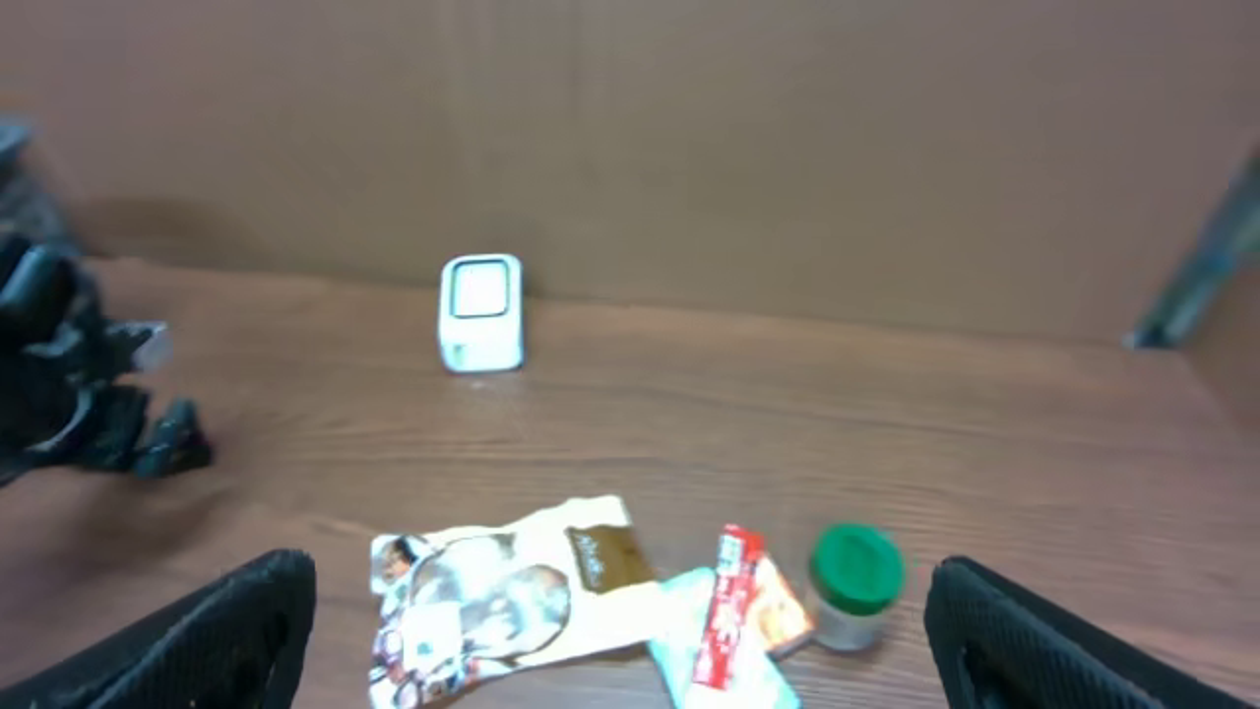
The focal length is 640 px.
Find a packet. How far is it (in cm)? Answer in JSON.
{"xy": [526, 593], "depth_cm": 51.9}
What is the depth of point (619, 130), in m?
0.70
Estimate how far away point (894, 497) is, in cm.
60.9
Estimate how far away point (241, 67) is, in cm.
74.3
